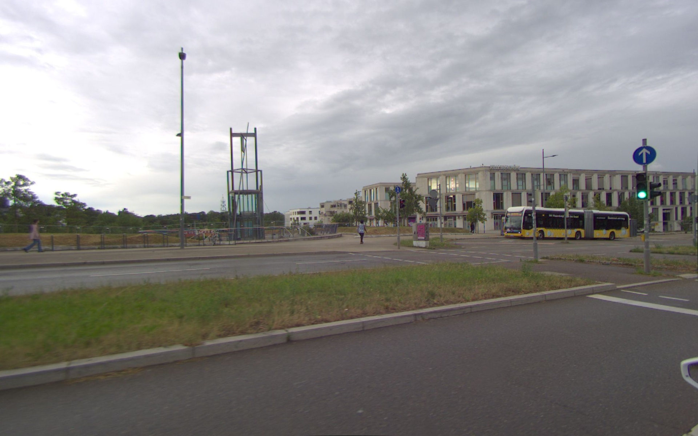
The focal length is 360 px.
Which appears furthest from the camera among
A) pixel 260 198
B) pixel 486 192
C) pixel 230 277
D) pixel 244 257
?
pixel 486 192

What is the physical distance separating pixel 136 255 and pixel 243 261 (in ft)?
13.7

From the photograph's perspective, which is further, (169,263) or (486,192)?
(486,192)

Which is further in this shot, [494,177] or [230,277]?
[494,177]

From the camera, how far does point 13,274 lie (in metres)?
9.19

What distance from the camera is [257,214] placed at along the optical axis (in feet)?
129

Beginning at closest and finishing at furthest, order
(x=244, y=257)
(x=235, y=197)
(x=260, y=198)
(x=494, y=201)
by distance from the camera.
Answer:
(x=244, y=257) < (x=235, y=197) < (x=260, y=198) < (x=494, y=201)

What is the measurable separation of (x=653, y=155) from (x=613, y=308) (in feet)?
25.0

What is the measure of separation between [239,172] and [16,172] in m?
31.8

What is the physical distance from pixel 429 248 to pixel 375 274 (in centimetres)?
1128

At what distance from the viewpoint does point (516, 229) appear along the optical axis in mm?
37400

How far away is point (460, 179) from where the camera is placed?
74.9 m

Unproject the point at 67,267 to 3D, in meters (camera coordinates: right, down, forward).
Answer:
(-8.36, 1.33, 10.51)

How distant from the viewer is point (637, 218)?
6720 cm

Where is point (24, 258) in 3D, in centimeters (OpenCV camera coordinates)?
(-1072, 120, 1175)

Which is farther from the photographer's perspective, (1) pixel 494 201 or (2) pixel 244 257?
(1) pixel 494 201

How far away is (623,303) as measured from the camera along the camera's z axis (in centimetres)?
683

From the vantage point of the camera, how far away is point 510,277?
8.54m

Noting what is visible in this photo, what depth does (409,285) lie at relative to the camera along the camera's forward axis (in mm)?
7272

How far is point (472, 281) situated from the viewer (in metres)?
7.93

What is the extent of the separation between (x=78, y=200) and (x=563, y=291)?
279ft

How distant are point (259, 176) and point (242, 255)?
86.1 feet

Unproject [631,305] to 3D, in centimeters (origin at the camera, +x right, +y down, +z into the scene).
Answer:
(514, 150, 657)
